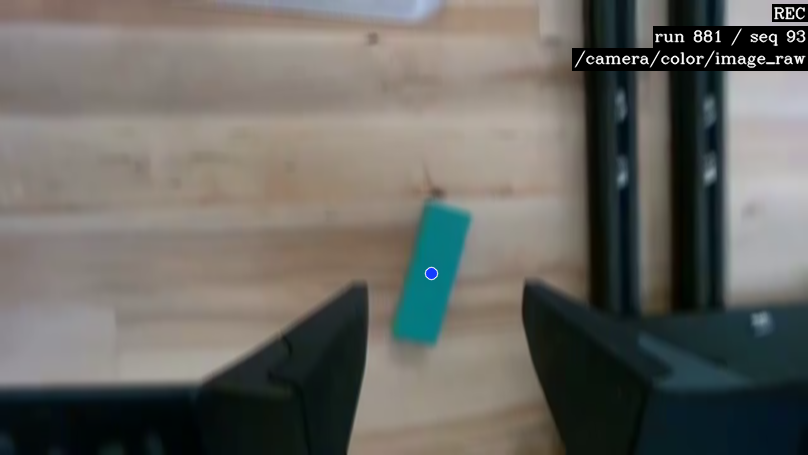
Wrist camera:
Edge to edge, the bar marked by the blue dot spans 25 mm.
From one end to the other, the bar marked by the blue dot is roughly 73 mm.
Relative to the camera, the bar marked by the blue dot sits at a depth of 215 mm.
